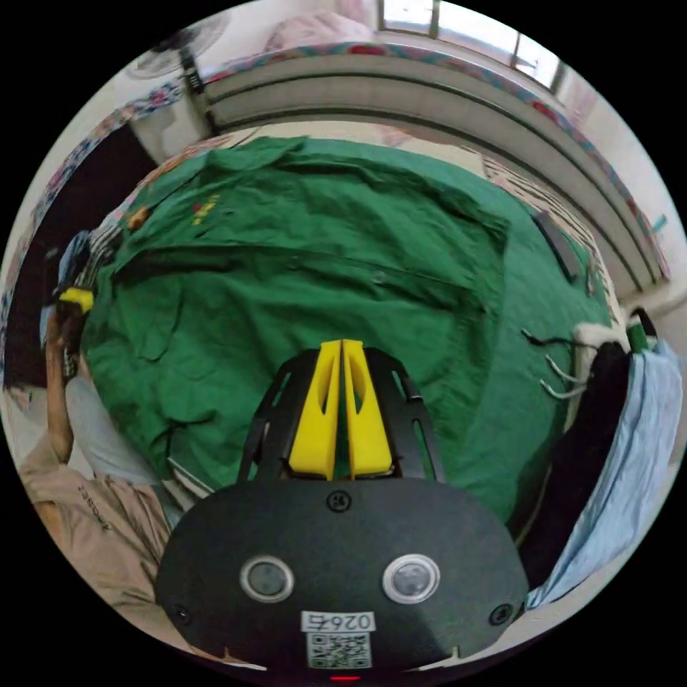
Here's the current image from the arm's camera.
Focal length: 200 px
[INFO] camera depth of the spot at pixel (x=230, y=200): 311 mm
[INFO] farther of the spot at pixel (x=235, y=386) and the spot at pixel (x=335, y=174): The spot at pixel (x=335, y=174)
[INFO] the spot at pixel (x=189, y=388) z distance from camera: 240 mm
[INFO] the spot at pixel (x=363, y=316) to the spot at pixel (x=328, y=191) dist: 247 mm
[INFO] the spot at pixel (x=371, y=272) range from camera: 252 mm
